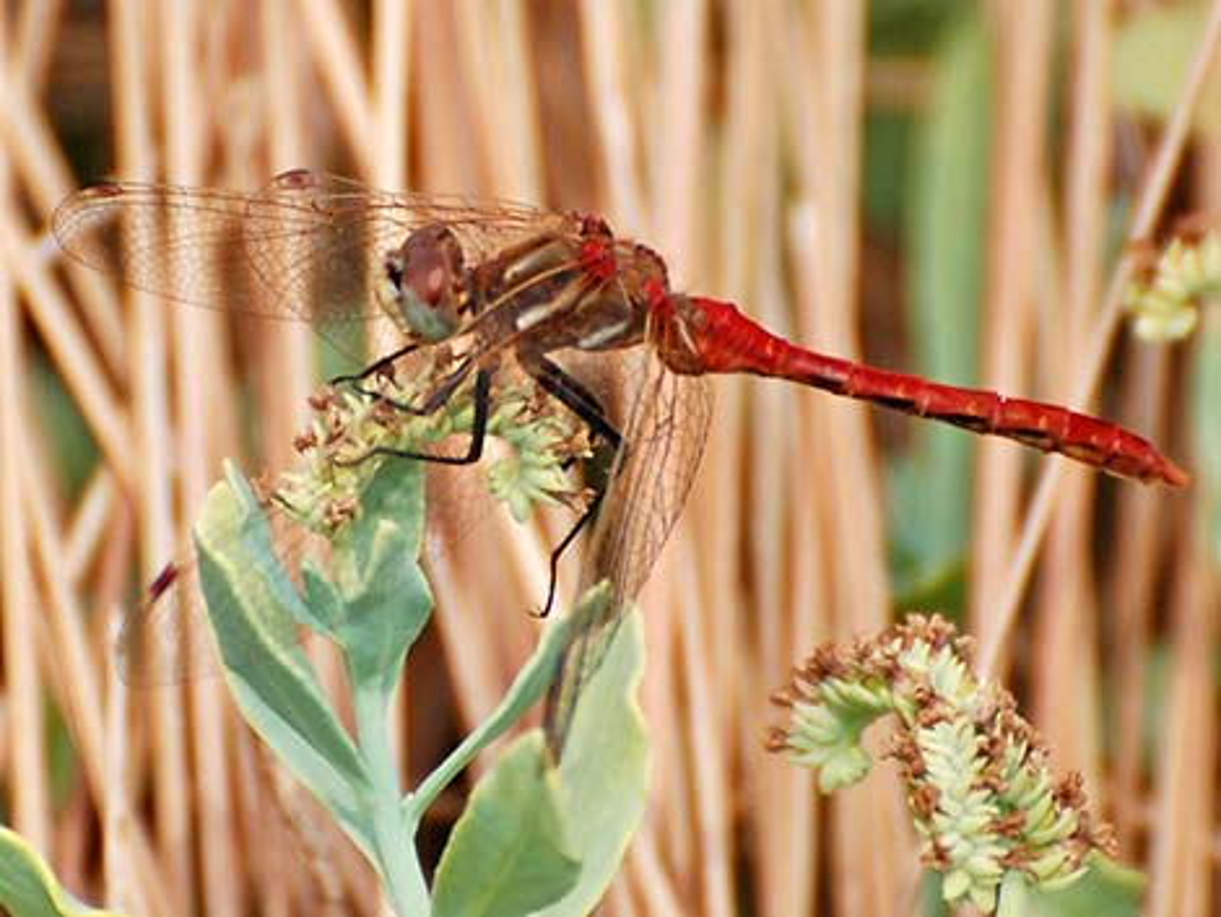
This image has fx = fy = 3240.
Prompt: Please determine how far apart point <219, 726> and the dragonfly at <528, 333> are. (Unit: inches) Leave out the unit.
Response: 1.5

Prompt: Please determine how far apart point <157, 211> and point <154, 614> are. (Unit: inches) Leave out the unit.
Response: 1.1

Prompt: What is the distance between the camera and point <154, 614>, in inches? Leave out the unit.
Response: 5.7

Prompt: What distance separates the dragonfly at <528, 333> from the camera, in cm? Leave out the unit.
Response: 15.4

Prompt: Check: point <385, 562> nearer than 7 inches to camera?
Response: yes

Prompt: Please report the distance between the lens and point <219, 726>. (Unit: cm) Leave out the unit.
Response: 18.1

